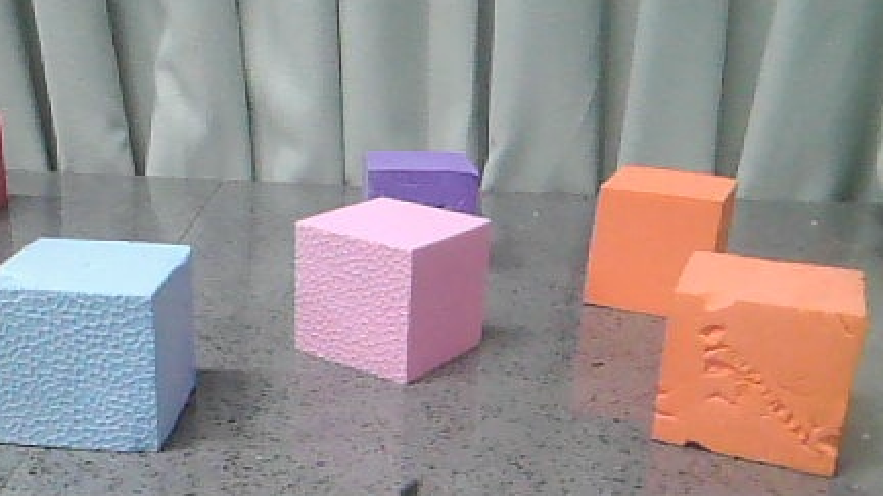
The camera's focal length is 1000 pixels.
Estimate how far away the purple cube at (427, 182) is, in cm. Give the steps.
Actual size ≈ 6.1 cm
Edge pixels: (364, 182), (479, 182)
Size in pixels = 479 − 364 = 115 px
Distance from the camera = focal length × actual size / size in pixels = 1000 × 6.1 / 115 = 53.0 cm
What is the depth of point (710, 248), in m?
0.484
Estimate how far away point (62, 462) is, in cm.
35.0
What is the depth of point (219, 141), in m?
0.752
